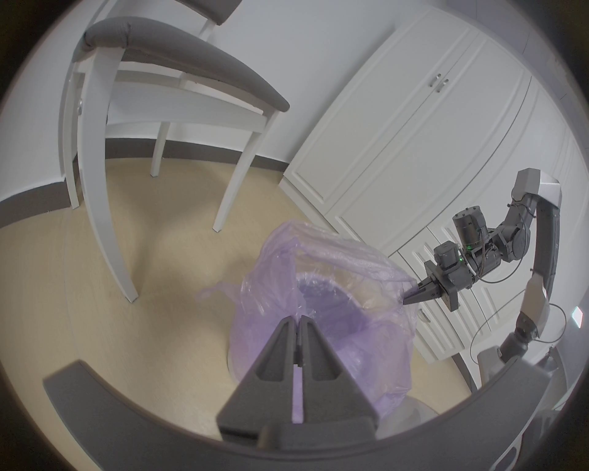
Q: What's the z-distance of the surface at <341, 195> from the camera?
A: approximately 32.1 inches
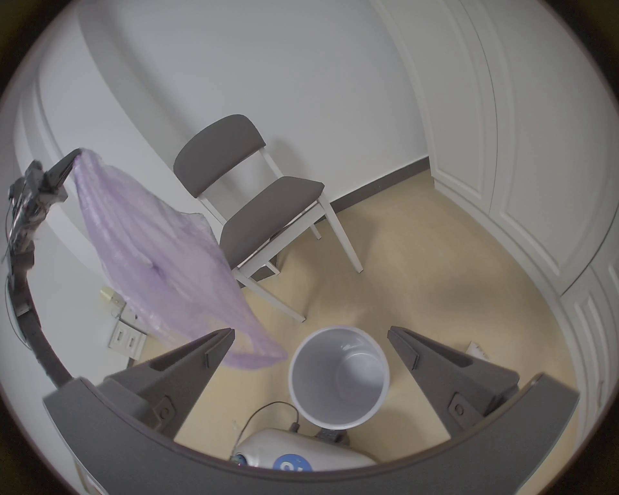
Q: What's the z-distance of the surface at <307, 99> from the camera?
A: approximately 25.0 inches
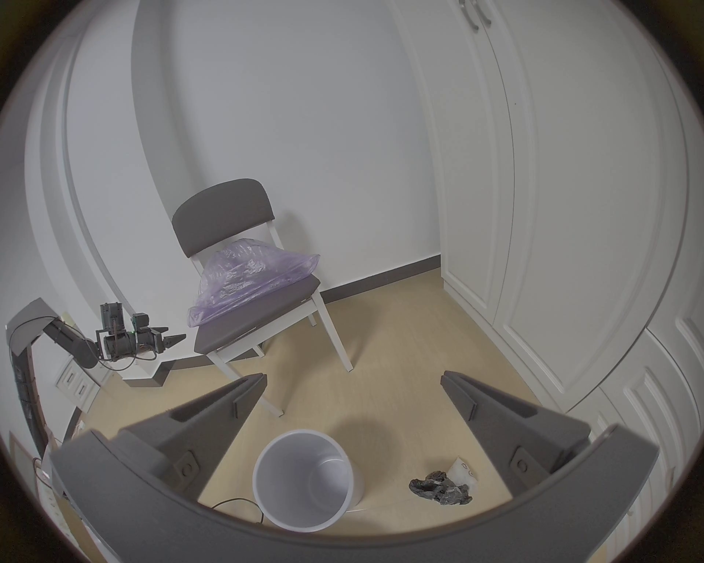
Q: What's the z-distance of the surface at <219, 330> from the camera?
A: approximately 16.6 inches
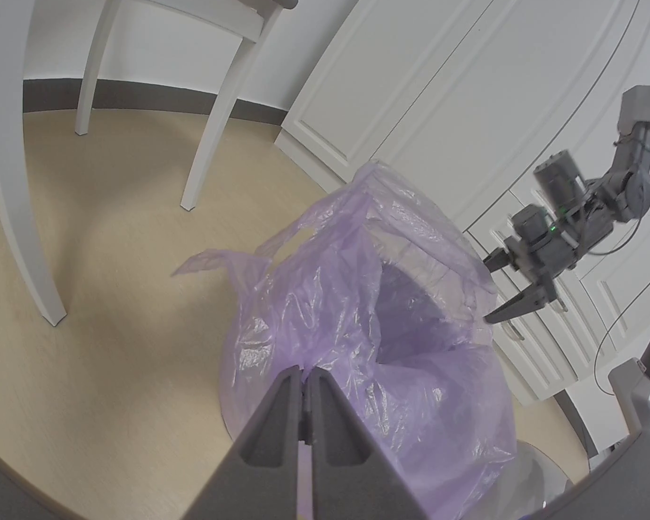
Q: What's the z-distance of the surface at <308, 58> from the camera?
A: approximately 37.2 inches
